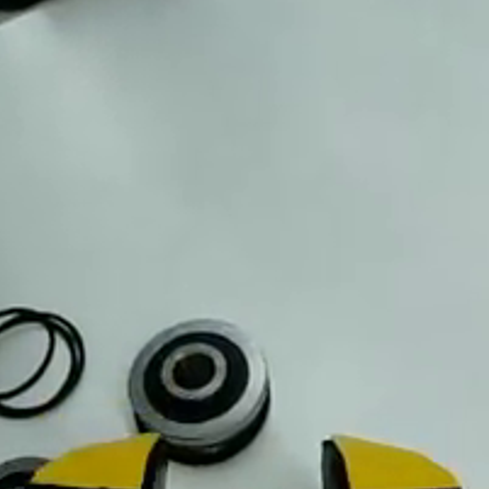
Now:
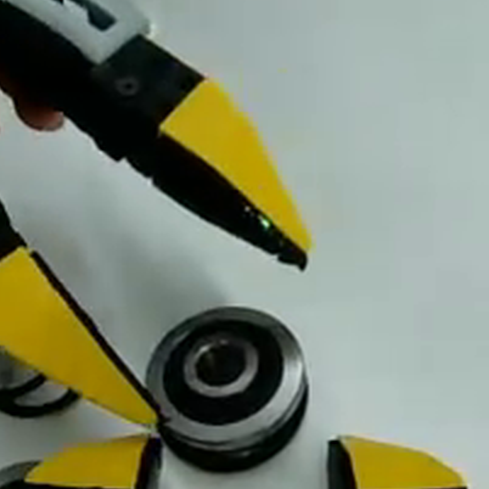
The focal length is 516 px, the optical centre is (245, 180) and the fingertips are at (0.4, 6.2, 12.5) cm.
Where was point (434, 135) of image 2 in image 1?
[399, 157]
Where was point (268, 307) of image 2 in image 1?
[235, 314]
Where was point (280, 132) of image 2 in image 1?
[253, 150]
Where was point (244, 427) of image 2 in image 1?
[215, 425]
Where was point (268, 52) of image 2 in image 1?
[244, 73]
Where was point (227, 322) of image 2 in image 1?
[199, 333]
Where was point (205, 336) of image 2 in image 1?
[180, 346]
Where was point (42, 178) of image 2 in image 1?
[20, 189]
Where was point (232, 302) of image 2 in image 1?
[203, 313]
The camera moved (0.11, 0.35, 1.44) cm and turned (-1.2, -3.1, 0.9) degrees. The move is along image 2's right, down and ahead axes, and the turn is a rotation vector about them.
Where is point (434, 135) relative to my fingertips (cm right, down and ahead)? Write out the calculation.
Match in image 1: (399, 157)
Lens distortion: small
Corrected for the turn = (399, 157) rotated by (1.2, 3.1, -0.9) degrees = (430, 143)
Parallax in y = 143 - 135 = 8 px, too small to triangulate
Estimated depth ≈ 21.7 cm
Right of the camera ≈ 8.4 cm
Down from the camera ≈ -2.0 cm
From the fingertips = (right, down, depth) - fingertips = (8.4, -2.0, 21.7) - (0.4, 6.2, 12.5) = (8.0, -8.2, 9.2) cm
If I closed now, would that point be between the fingertips? no
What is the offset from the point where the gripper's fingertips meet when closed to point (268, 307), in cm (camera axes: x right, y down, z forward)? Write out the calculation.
Match in image 1: (235, 314)
Lens distortion: small
Corrected for the turn = (235, 314) rotated by (1.2, 3.1, -0.9) degrees = (265, 303)
Parallax in y = 303 - 307 = -4 px, too small to triangulate
Estimated depth ≈ 16.3 cm
Right of the camera = (x - centre x) * depth / focal length = (268 - 245) * 16.3 / 516 = 0.7 cm
Down from the camera = (y - centre y) * depth / focal length = (307 - 180) * 16.3 / 516 = 4.0 cm
From the fingertips = (right, down, depth) - fingertips = (0.7, 4.0, 16.3) - (0.4, 6.2, 12.5) = (0.3, -2.2, 3.8) cm
If I closed now, would that point be between the fingertips? no
